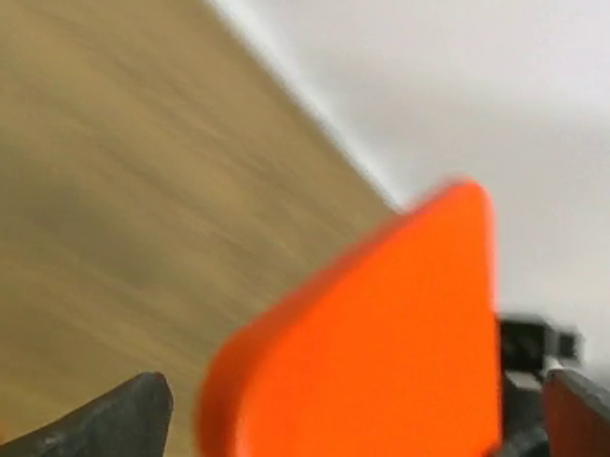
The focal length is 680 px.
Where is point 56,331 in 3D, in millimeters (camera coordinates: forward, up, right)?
(416, -63, -149)

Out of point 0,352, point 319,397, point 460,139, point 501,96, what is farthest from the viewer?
point 460,139

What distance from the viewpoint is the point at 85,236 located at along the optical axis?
17.74 inches

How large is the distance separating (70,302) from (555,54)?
0.458 meters

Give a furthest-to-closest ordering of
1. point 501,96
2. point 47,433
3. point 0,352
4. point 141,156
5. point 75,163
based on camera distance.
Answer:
point 501,96 > point 141,156 > point 75,163 > point 0,352 > point 47,433

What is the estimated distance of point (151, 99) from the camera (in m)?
0.527

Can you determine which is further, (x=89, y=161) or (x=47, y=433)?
(x=89, y=161)

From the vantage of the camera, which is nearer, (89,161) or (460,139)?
(89,161)

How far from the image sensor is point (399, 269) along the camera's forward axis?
22.0cm

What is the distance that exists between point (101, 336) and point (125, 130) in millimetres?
150

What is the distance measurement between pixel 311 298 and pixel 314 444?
3.9cm

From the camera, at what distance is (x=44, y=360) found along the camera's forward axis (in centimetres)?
40.5

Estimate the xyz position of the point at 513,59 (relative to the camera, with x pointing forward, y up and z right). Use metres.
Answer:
(0.621, 0.153, 0.191)

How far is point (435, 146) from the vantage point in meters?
0.733

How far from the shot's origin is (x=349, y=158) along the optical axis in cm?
74.6

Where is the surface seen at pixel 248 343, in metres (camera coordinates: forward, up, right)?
(0.165, -0.028, -0.014)

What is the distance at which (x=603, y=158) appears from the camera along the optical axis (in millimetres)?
703

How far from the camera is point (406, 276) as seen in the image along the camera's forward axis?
0.226 metres

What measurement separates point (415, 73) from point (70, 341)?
1.331 ft

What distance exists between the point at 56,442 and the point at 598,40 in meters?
0.601

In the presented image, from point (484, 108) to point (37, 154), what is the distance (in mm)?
424

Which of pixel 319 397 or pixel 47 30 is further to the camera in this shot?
pixel 47 30

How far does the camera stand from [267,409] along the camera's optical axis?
0.160 m
